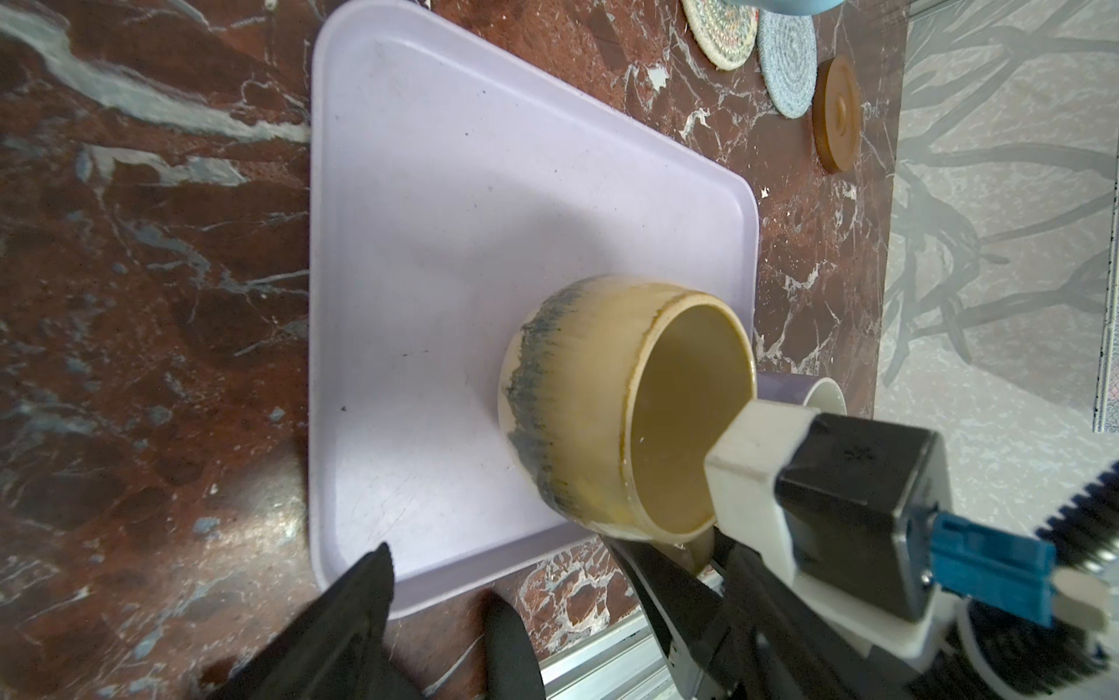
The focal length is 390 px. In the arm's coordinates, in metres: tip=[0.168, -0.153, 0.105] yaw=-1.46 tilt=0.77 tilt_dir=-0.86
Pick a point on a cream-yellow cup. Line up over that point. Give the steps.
Cream-yellow cup: pixel (627, 370)
Spot straight below the gripper: (412, 463)
Offset right in the image ≈ 0.039 m
Offset up in the image ≈ 0.042 m
Image right, in the arm's axes = (cos(yaw), sin(yaw)) = (cos(-1.46), sin(-1.46)) = (0.111, -0.994)
Image up, in the arm's axes = (-sin(yaw), cos(yaw)) = (0.994, 0.111)
Move = offset right × image right + offset up × image up = 0.039 × (0.111, -0.994) + 0.042 × (0.994, 0.111) = (0.046, -0.034) m
Goal = tip + move = (0.168, -0.153) + (0.046, -0.034) = (0.214, -0.187) m
Distance to move = √(0.046² + (-0.034)²) = 0.057 m
Lined up before the move (within 0.02 m)? 0.057 ≥ 0.02, so no
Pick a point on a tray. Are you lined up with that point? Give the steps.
Tray: pixel (487, 188)
Spot straight below the gripper: (412, 463)
Offset right in the image ≈ 0.036 m
Offset up in the image ≈ 0.115 m
Image right, in the arm's axes = (cos(yaw), sin(yaw)) = (cos(-1.46), sin(-1.46)) = (0.111, -0.994)
Image up, in the arm's axes = (-sin(yaw), cos(yaw)) = (0.994, 0.111)
Move = offset right × image right + offset up × image up = 0.036 × (0.111, -0.994) + 0.115 × (0.994, 0.111) = (0.118, -0.023) m
Goal = tip + move = (0.168, -0.153) + (0.118, -0.023) = (0.286, -0.176) m
Distance to move = √(0.118² + (-0.023)²) = 0.120 m
Lined up (within 0.02 m)? 0.120 ≥ 0.02, so no
